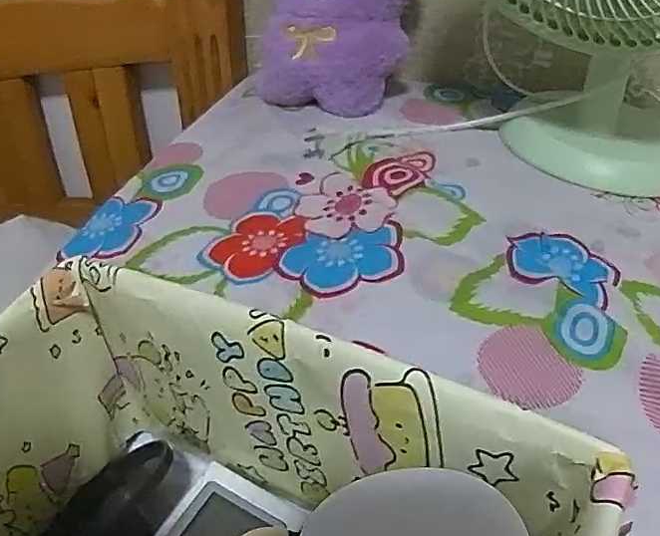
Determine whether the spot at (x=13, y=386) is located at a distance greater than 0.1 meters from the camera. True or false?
true
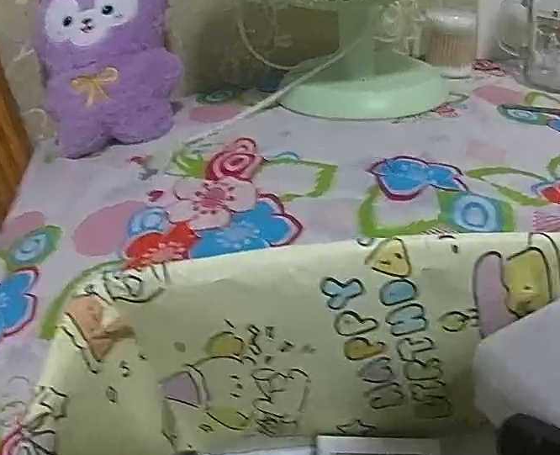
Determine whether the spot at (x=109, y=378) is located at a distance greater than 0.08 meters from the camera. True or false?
true
